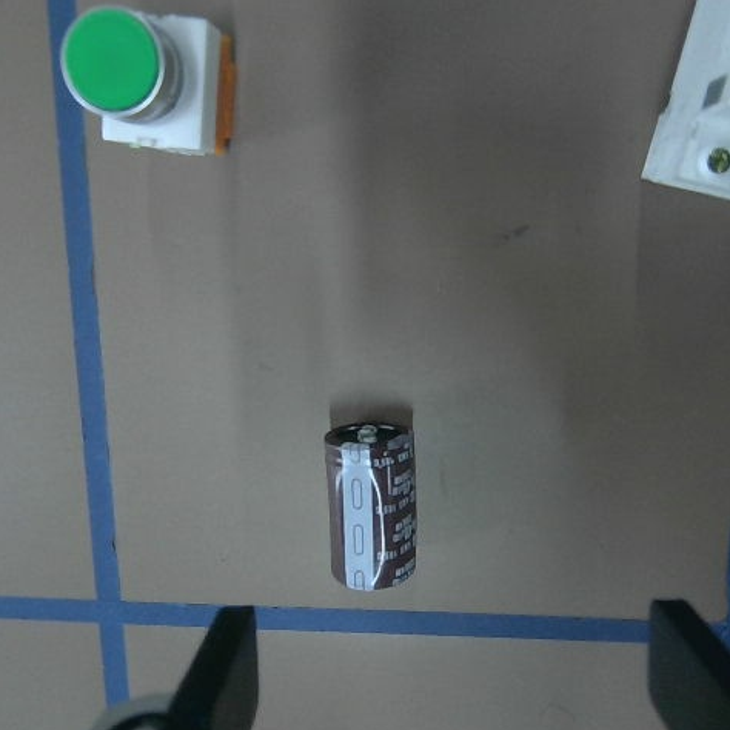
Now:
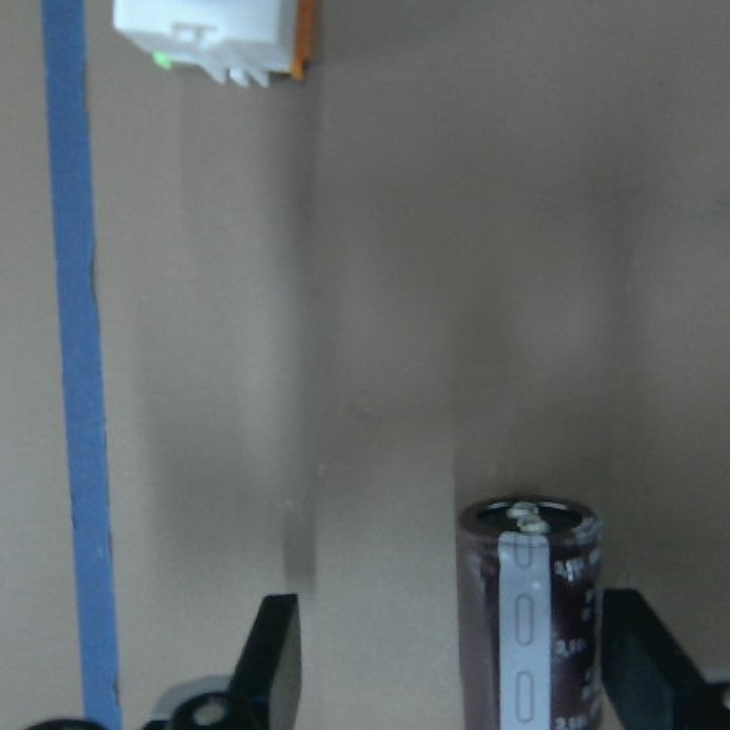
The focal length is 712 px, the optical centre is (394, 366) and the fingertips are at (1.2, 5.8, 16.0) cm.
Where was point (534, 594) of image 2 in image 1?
[361, 478]
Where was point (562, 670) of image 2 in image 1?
[380, 523]
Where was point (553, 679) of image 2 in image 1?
[374, 529]
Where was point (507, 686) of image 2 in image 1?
[348, 534]
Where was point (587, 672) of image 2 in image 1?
[397, 525]
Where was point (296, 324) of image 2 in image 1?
[225, 308]
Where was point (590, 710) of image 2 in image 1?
[401, 548]
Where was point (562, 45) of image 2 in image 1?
[394, 133]
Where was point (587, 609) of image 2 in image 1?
[396, 487]
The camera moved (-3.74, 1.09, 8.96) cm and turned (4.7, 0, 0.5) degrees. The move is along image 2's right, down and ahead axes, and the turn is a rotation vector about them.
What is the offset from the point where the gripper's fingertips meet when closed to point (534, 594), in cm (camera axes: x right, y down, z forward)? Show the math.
Same point in image 1: (361, 478)
Lens distortion: small
With the camera's turn undone = (361, 478) rotated by (-4.7, 0, -0.5) degrees = (362, 539)
Shift in x = 362 − 534 = -172 px
Pixels from centre = 362 − 394 = -32 px
Depth = (focal length × move right − pixels from centre × move ahead) / shift = (712 × (-3.74) − (-32) × 8.96) / (-172) = (-2662.88 − (-286.72)) / (-172) = -2376.16 / (-172) = 13.8 cm
Right of the camera = (x − centre x) × depth / focal length = (534 − 394) × 13.8 / 712 = 2.7 cm
Down from the camera = (y − centre y) × depth / focal length = (594 − 366) × 13.8 / 712 = 4.4 cm
From the fingertips = (right, down, depth) − fingertips = (2.7, 4.4, 13.8) − (1.2, 5.8, 16.0) = (1.5, -1.4, -2.2) cm
Between the fingers? maybe
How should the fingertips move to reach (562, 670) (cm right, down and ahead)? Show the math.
Same point in image 1: (380, 523)
Lens distortion: small
With the camera's turn undone = (380, 523) rotated by (-4.7, 0, -0.5) degrees = (381, 586)
Shift in x = 381 − 562 = -181 px
Pixels from centre = 381 − 394 = -13 px
Depth = (focal length × move right − pixels from centre × move ahead) / shift = (712 × (-3.74) − (-13) × 8.96) / (-181) = (-2662.88 − (-116.48)) / (-181) = -2546.4 / (-181) = 14.1 cm
Right of the camera = (x − centre x) × depth / focal length = (562 − 394) × 14.1 / 712 = 3.3 cm
Down from the camera = (y − centre y) × depth / focal length = (670 − 366) × 14.1 / 712 = 6.0 cm
From the fingertips = (right, down, depth) − fingertips = (3.3, 6.0, 14.1) − (1.2, 5.8, 16.0) = (2.1, 0.2, -1.9) cm
Between the fingers? maybe
